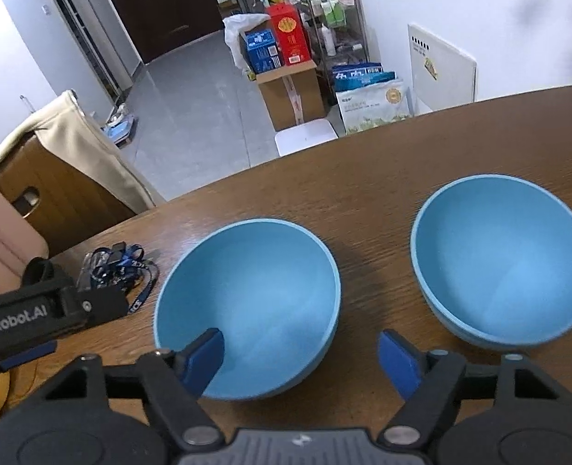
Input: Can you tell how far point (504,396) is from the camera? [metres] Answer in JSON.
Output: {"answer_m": 0.060}
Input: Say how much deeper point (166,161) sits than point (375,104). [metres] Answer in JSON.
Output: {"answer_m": 0.676}
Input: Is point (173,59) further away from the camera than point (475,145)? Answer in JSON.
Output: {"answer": true}
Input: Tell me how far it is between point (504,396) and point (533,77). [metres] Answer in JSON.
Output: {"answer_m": 0.854}
